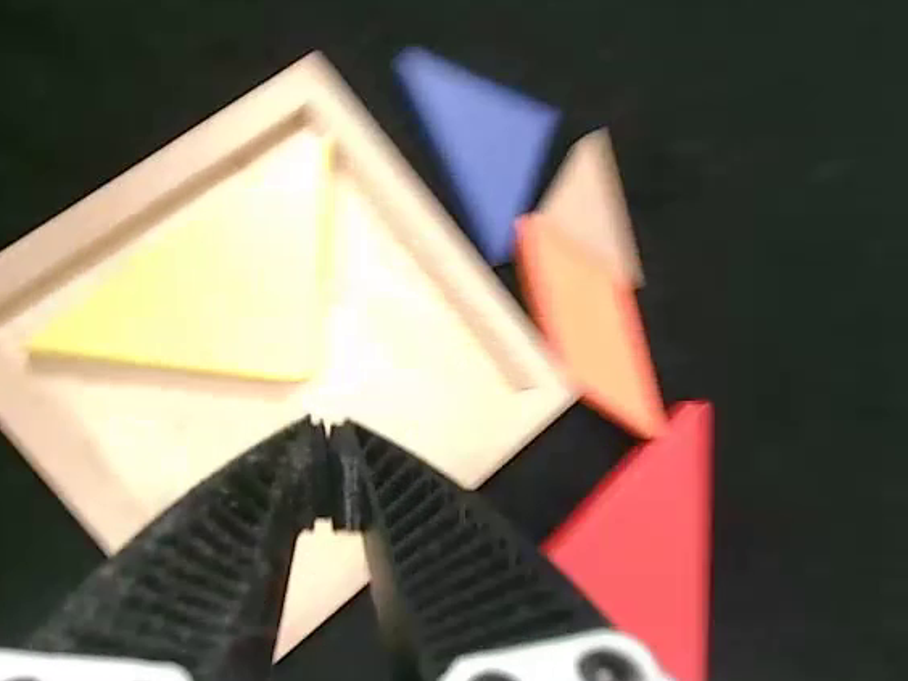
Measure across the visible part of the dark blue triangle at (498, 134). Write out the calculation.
True span ≈ 4.0 cm
Endpoints: (439, 163), (556, 108)
Apparent span = √((556 - 439)² + (163 - 108)²) = 129 px
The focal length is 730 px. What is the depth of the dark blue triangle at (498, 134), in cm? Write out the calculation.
Depth = focal length × true span / apparent span = 730 × 4.0 / 129 = 22.6 cm
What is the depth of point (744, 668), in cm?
21.7
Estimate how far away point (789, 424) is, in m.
0.23
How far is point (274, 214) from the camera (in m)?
0.20
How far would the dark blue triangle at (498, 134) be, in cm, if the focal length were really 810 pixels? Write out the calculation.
Depth = focal length × true span / apparent span = 810 × 4.0 / 129 = 25.1 cm
